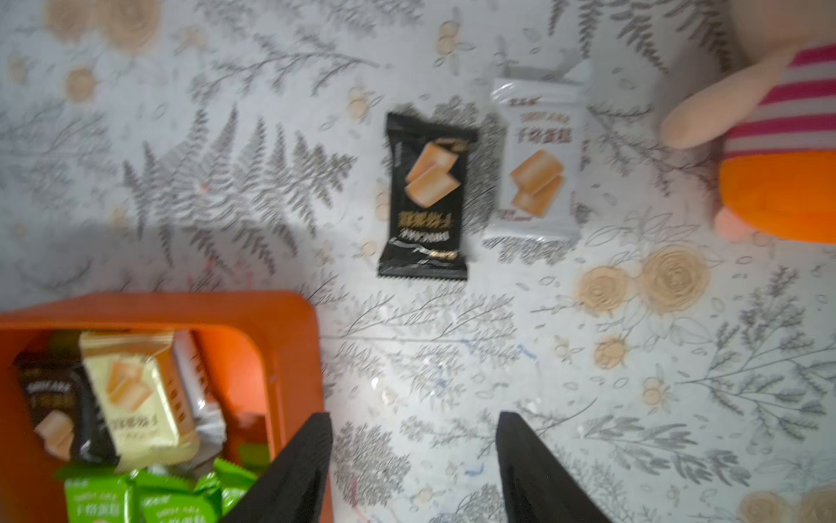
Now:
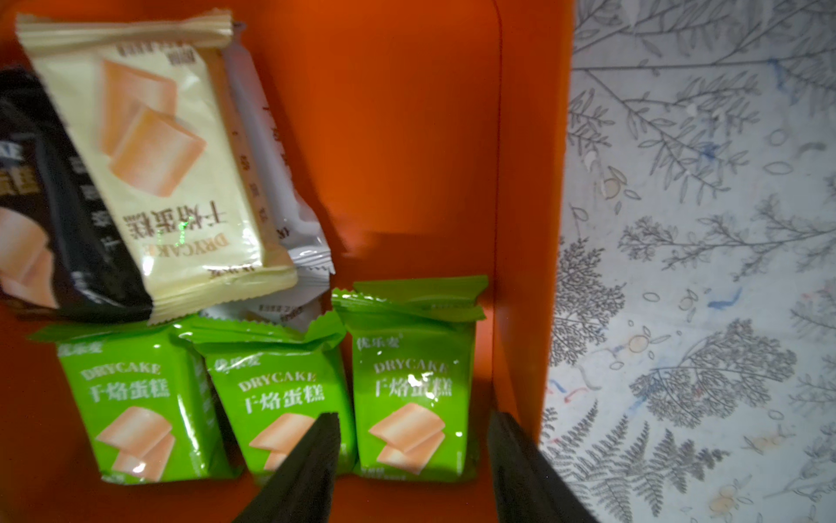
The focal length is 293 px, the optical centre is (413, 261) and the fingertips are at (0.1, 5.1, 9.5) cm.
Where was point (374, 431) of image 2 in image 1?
out of view
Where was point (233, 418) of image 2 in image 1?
out of view
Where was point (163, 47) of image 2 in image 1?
[139, 355]
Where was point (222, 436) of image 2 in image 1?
out of view
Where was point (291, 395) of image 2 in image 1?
[186, 520]
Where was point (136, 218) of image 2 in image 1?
[117, 421]
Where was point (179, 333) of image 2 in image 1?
[130, 477]
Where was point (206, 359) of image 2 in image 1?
[140, 496]
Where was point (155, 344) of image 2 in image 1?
[116, 483]
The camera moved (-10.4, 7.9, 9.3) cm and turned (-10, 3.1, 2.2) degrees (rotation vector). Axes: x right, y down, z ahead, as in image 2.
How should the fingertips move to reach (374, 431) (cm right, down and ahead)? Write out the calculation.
Match in image 1: out of view, so can't triangulate
Depth ≈ 11.4 cm
Right of the camera ≈ -1.5 cm
Down from the camera ≈ 6.2 cm
From the fingertips = (right, down, depth) − fingertips = (-1.5, 6.2, 11.4) − (0.1, 5.1, 9.5) = (-1.6, 1.1, 1.9) cm
Between the fingers? no
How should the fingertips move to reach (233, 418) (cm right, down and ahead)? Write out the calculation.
Match in image 1: out of view, so can't triangulate
Depth ≈ 11.4 cm
Right of the camera ≈ -7.0 cm
Down from the camera ≈ 5.7 cm
From the fingertips = (right, down, depth) − fingertips = (-7.0, 5.7, 11.4) − (0.1, 5.1, 9.5) = (-7.1, 0.6, 1.9) cm
Between the fingers? no
